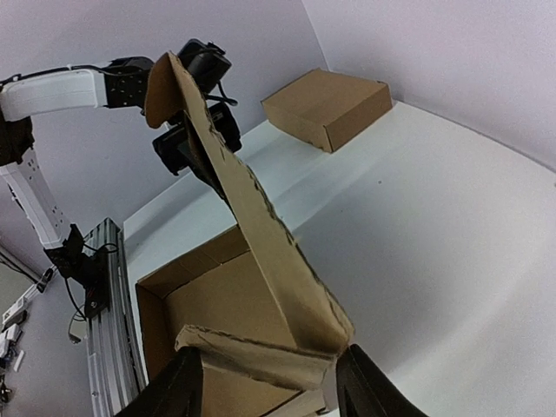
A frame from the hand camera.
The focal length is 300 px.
I want to know how far point 225,208 is from the camera. I need it in millimeters. Format: JSON
Answer:
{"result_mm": 591}
What's the distance from my viewpoint to point 319,16? I need it in millimeters. Format: JSON
Answer:
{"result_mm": 660}
How far from the camera would you say point 424,15 is? I need it in millimeters. Format: JSON
Answer:
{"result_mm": 396}
How far is point 90,91 from me, looking through this camera? I need it in millimeters. Format: JSON
Answer:
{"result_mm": 329}
Please compute the straight-line distance between point 424,15 and point 319,16. I need it in millimeters. Format: JSON
Answer:
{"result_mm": 340}
